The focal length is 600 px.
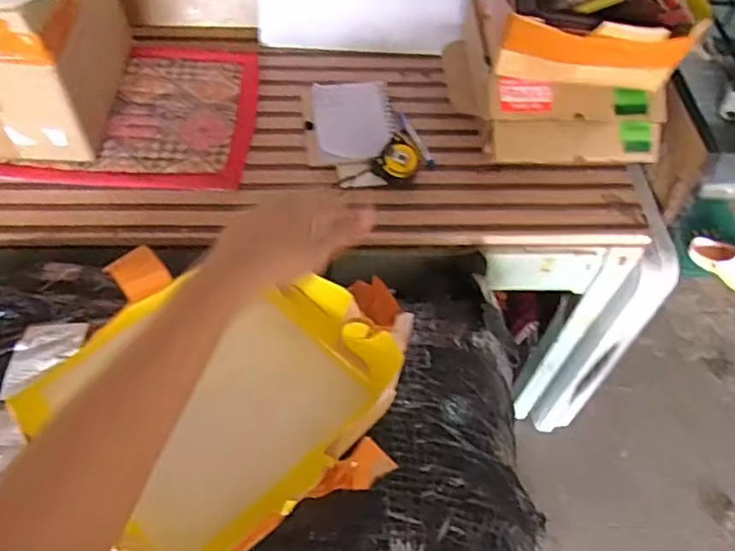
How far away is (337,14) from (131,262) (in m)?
0.699

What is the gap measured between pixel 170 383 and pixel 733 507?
150.8cm

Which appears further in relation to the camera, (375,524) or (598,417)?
(598,417)

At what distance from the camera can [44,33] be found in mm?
755

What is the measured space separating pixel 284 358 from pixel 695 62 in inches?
95.60

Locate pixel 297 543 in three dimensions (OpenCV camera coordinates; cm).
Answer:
(-6.8, 25.8, 57.5)

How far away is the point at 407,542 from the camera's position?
60.2 cm

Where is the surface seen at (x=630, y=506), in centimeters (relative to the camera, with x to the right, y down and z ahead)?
(61.8, 54.5, 140.6)

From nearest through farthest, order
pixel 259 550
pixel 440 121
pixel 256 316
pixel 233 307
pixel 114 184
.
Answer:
pixel 233 307, pixel 259 550, pixel 256 316, pixel 114 184, pixel 440 121

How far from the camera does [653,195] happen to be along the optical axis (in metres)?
1.001

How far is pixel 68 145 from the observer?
87.5cm

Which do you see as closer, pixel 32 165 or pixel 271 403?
pixel 271 403

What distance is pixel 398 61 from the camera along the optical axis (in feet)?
3.510

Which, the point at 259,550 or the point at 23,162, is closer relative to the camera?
the point at 259,550

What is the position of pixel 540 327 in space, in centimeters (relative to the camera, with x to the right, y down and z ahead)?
(37.4, 11.2, 129.3)

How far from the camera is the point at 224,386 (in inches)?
24.42

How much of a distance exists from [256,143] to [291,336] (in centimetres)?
42.5

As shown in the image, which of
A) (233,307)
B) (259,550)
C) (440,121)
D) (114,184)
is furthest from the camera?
(440,121)

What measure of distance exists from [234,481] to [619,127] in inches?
28.80

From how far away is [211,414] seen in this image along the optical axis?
61.3 centimetres

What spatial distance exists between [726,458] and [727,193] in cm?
94.9

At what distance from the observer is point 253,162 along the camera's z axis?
0.937 meters

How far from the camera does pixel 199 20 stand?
1.145 meters
